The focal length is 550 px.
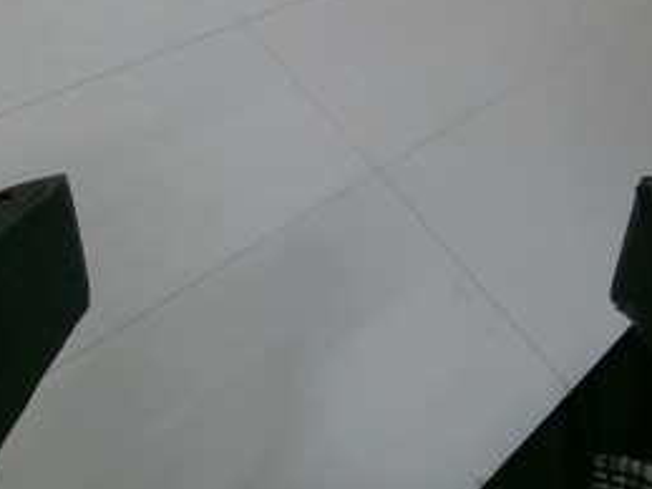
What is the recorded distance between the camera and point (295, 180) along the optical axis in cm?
20.9

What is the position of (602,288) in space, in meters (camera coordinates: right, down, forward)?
(0.110, 0.018, 0.219)

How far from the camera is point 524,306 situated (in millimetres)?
207

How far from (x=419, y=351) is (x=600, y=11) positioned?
23.5 centimetres

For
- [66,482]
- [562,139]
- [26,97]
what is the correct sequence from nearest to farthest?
[66,482]
[26,97]
[562,139]

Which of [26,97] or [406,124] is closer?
[26,97]

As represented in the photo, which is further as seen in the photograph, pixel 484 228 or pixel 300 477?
pixel 484 228

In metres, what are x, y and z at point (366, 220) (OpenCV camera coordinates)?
(0.015, -0.009, 0.208)

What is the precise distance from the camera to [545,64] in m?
0.272

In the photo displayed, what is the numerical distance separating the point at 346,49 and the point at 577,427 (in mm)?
182

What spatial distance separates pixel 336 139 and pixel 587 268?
0.114 metres

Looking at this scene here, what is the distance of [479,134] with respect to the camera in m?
0.241

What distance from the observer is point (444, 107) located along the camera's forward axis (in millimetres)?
244

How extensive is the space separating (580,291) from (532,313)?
0.026 m

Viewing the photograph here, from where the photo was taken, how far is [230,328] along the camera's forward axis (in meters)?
0.176

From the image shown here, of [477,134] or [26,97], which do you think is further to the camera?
[477,134]

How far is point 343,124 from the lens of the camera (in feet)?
0.742

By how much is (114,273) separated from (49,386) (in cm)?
3.9

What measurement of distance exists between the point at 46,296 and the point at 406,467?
0.129 m

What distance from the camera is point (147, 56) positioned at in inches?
8.63

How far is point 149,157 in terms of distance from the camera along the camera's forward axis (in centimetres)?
19.8

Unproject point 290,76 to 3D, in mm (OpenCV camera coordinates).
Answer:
(-15, -71, 231)

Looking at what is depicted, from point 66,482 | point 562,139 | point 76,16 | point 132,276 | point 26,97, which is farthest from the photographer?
point 562,139
